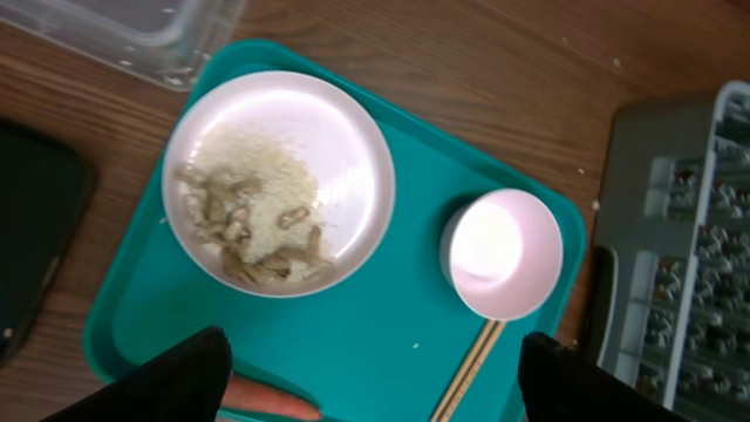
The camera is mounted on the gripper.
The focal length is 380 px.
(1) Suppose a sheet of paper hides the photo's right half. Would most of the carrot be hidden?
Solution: no
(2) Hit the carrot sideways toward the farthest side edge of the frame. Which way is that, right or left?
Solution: right
